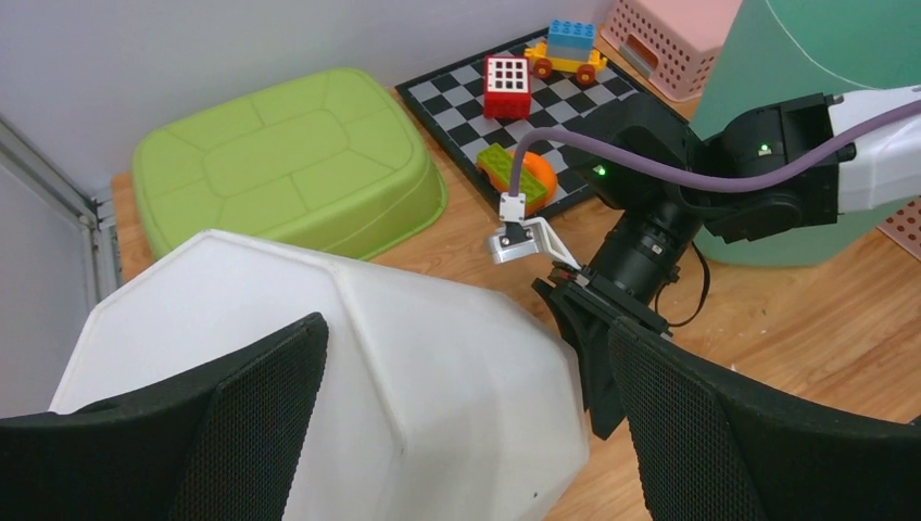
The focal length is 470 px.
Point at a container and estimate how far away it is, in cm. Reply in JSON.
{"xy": [820, 46], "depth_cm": 48.7}
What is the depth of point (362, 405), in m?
0.143
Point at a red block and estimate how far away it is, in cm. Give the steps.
Location: (506, 75)
Endpoints: (484, 87), (530, 87)
Size in the image = 530 - 484 = 46 px
Physical size: about 6.2 cm
Distance = focal length * physical size / size in the image = 470 * 6.2 / 46 = 63.3 cm
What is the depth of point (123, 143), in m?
0.598
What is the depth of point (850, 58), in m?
0.490
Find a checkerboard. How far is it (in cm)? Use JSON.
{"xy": [442, 97], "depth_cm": 68.0}
